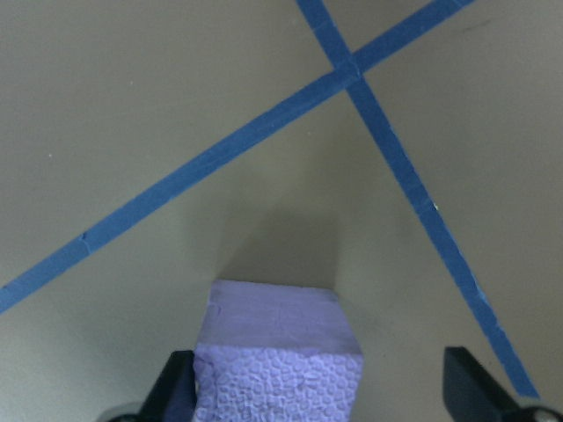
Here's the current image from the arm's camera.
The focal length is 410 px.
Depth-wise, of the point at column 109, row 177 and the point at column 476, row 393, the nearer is the point at column 476, row 393.
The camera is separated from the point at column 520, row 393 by 22.2 centimeters.
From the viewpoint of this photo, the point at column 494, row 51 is 18.6 centimeters away.
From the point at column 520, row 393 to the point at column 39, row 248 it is 25.8 centimeters.
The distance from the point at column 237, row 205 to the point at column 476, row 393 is 12.0 centimeters.
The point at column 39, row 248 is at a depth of 18.7 centimeters.
